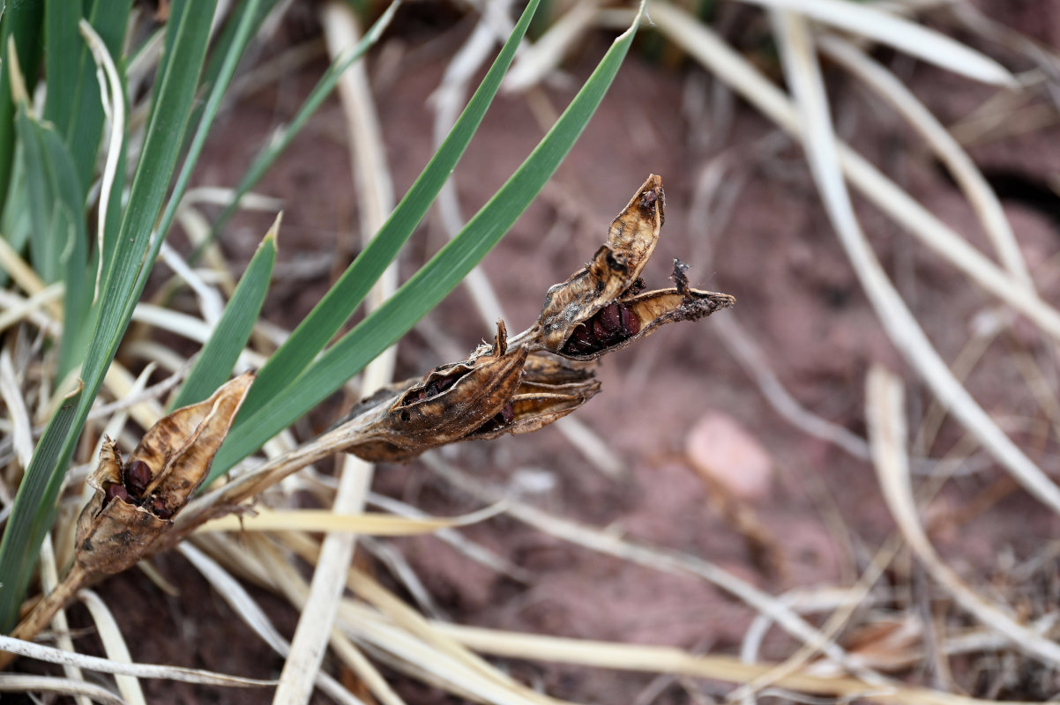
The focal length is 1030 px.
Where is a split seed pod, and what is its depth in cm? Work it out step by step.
Position in the image: (152, 480)
Edge pixels: (79, 566), (247, 373)
Span in pixels = sqrt((247 - 79)**2 + (566 - 373)**2) = 256 px
Actual span ~ 4.1 cm
Distance = focal length * actual span / span in pixels = 1030 * 4.1 / 256 = 16.5 cm
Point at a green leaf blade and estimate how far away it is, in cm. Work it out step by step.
Position in the image: (231, 327)
Edge pixels: (184, 405), (278, 217)
Span in pixels = sqrt((278 - 184)**2 + (405 - 217)**2) = 210 px
Actual span ~ 3.6 cm
Distance = focal length * actual span / span in pixels = 1030 * 3.6 / 210 = 17.7 cm
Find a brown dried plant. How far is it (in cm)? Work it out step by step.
Position in the image: (392, 413)
Edge pixels: (0, 656), (731, 296)
Span in pixels = sqrt((731 - 0)**2 + (656 - 296)**2) = 815 px
Actual span ~ 12.9 cm
Distance = focal length * actual span / span in pixels = 1030 * 12.9 / 815 = 16.3 cm
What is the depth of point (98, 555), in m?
0.171
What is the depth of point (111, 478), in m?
0.163
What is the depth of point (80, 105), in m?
0.204
